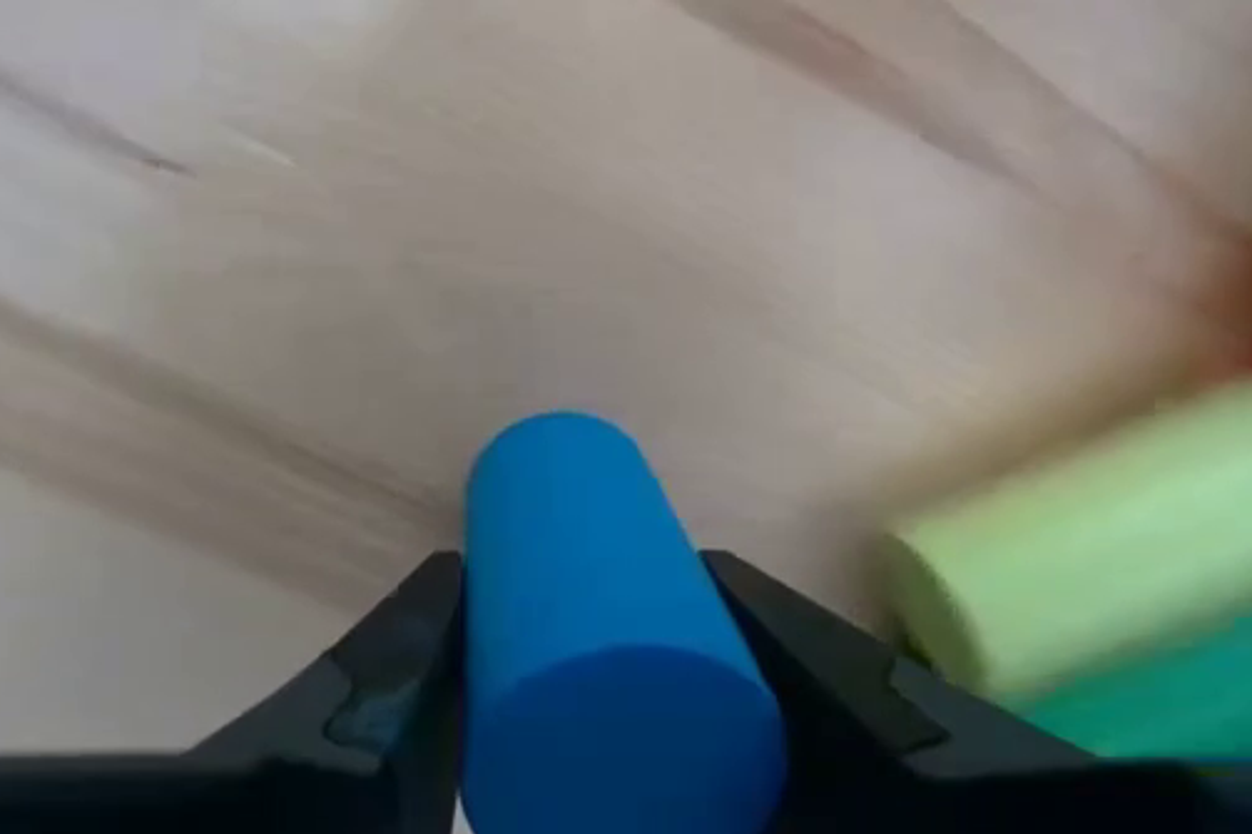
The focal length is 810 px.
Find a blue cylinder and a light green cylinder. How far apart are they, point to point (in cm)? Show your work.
Blue cylinder: pixel (626, 720), depth ≈ 7.2 cm
Light green cylinder: pixel (1069, 568), depth ≈ 11.3 cm
Offset across the image ≈ 6.9 cm
Depth offset = 11.3 − 7.2 = 4.1 cm
Straight-line distance = √(offset across the image² + depth offset²) = √(6.9² + 4.1²) = 8.0 cm
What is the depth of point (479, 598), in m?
0.084
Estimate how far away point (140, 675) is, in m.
0.139
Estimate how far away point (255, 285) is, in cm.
11.4
